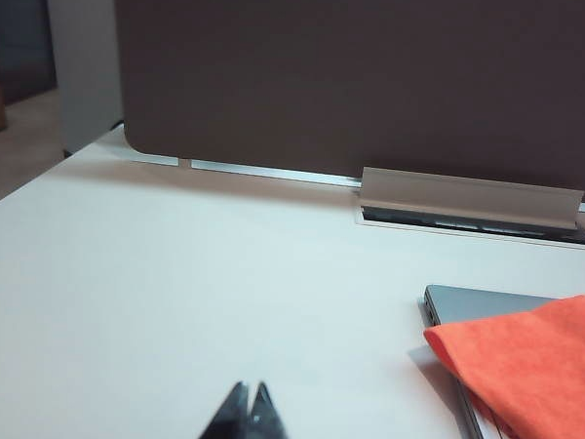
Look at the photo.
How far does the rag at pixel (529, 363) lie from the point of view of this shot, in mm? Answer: 383 millimetres
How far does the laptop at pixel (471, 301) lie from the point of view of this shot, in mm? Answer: 472 millimetres
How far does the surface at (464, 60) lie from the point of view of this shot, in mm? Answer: 689 millimetres
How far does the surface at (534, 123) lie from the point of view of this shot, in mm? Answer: 727 millimetres
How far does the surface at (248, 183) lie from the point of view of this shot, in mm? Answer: 781 millimetres
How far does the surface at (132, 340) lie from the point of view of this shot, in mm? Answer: 402 millimetres
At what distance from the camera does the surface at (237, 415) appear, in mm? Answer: 88 millimetres
